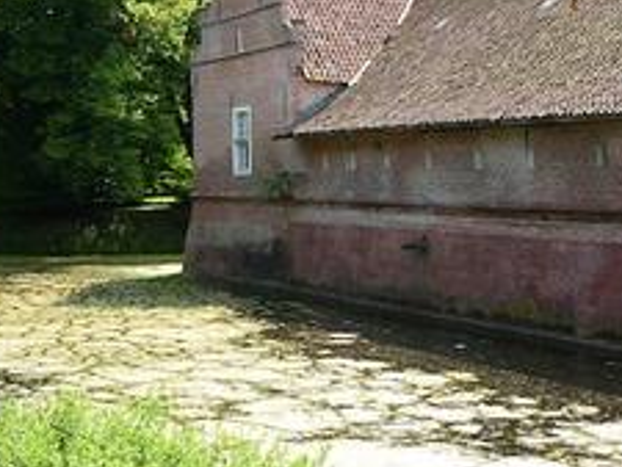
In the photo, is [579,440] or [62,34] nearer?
[579,440]

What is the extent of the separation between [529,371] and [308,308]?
8391mm

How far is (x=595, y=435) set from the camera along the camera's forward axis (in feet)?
38.0

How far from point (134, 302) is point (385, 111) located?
241 inches

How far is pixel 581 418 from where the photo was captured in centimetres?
1238

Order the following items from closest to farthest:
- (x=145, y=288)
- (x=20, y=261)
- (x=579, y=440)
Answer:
1. (x=579, y=440)
2. (x=145, y=288)
3. (x=20, y=261)

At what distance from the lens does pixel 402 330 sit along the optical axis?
65.0ft

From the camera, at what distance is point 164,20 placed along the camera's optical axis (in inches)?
1360

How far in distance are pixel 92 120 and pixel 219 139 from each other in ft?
26.2

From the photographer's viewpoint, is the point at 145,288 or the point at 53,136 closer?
the point at 145,288

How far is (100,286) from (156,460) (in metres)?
19.6

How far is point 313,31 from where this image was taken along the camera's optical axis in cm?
2746

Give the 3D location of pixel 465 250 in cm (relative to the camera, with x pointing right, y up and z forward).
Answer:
(266, -28, 2113)

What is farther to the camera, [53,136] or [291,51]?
[53,136]

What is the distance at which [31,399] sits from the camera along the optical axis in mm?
12701

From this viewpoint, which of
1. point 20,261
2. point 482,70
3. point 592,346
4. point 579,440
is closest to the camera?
point 579,440

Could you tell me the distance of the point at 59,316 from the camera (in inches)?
809

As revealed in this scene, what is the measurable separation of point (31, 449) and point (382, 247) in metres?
16.6

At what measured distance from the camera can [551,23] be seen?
2165cm

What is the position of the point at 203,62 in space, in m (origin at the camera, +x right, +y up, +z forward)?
(-2.84, 4.51, 31.30)

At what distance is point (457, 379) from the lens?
48.1 feet

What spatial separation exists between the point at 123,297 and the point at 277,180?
5.02 meters

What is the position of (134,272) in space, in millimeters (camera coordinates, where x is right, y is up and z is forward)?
(-4599, -1000, 30991)
